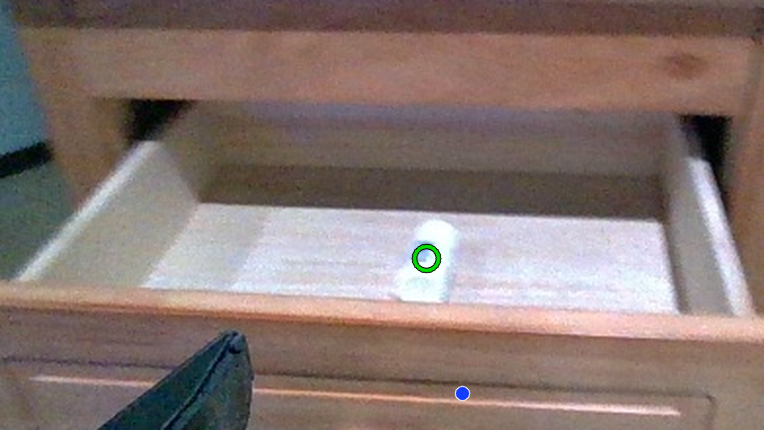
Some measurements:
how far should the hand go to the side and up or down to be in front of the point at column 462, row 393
Just 2.3 centimeters left and 15.1 centimeters down.
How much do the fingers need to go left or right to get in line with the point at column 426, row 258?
Should be 5.3 centimeters left.
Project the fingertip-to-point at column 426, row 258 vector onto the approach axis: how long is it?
31.4 centimeters in the pointing direction.
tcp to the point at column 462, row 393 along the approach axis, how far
Still 14.6 centimeters.
